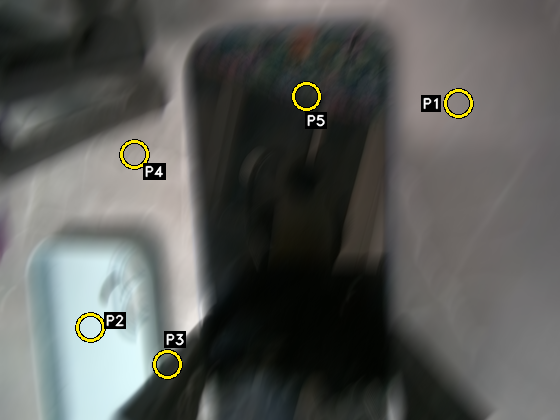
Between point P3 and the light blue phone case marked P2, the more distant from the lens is the light blue phone case marked P2.
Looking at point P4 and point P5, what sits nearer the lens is point P5.
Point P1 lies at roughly 8 cm from the camera.
